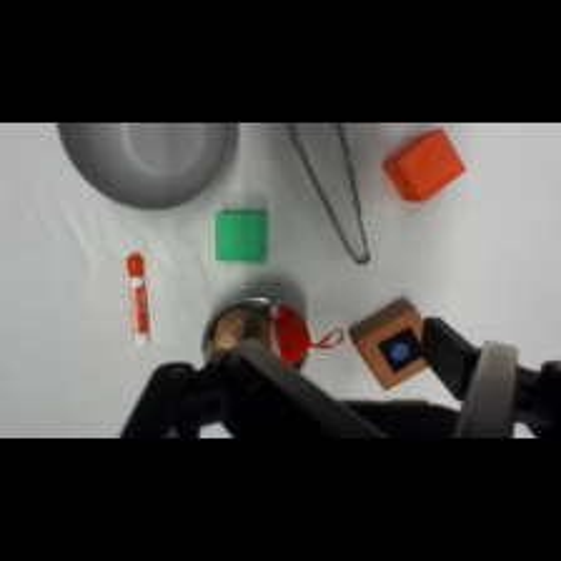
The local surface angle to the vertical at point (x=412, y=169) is 86°.
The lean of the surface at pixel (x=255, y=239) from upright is 89°.
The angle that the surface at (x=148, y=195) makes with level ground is 63°.
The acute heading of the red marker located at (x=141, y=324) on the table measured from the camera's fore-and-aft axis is 3°.
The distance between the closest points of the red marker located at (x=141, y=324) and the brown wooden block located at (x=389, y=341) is 10.9 inches.
